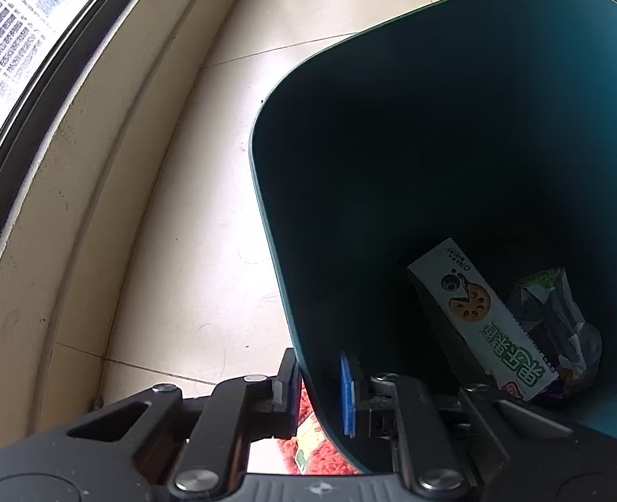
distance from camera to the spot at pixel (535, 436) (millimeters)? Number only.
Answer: 71
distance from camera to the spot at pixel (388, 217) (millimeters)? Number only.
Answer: 319
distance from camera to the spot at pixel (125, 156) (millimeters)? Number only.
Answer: 614
